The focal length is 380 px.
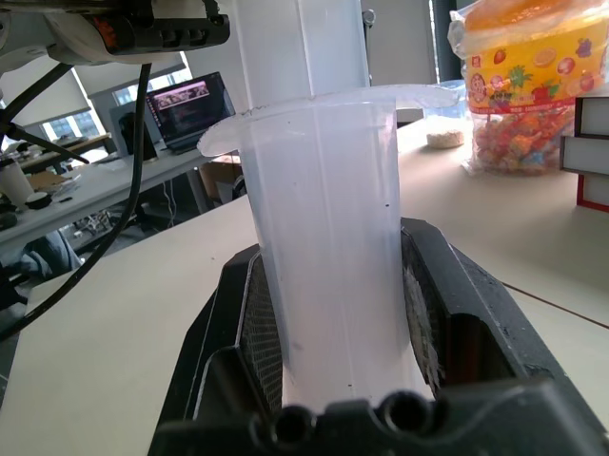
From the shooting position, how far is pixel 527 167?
462 mm

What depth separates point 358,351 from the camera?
0.281 ft

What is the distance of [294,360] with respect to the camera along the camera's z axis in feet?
0.292

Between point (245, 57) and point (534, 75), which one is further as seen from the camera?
point (534, 75)

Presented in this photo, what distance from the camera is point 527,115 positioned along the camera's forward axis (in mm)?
428

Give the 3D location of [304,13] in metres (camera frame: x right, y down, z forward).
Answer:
(0.001, -0.042, 0.072)

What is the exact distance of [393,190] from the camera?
0.258ft

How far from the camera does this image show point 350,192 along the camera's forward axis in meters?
0.076

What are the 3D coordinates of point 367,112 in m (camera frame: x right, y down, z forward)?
(0.013, -0.022, 0.072)

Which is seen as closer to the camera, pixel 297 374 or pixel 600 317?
pixel 297 374

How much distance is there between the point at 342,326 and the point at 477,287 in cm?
3.1

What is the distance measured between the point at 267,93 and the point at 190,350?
0.052 m

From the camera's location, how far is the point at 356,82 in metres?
0.077

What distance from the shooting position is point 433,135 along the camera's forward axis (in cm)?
62.4

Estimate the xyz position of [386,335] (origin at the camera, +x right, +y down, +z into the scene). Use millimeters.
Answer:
(20, 24, 85)

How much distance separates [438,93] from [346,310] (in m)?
0.050

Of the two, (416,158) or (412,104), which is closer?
(412,104)

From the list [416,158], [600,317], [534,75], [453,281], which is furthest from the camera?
[416,158]

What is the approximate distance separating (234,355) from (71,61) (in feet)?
0.625

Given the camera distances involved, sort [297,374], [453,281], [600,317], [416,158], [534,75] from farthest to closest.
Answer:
[416,158] > [534,75] > [600,317] > [297,374] > [453,281]

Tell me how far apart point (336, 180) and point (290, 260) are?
2.0cm

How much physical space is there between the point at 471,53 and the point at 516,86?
0.069m

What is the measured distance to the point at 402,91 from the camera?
0.239 feet
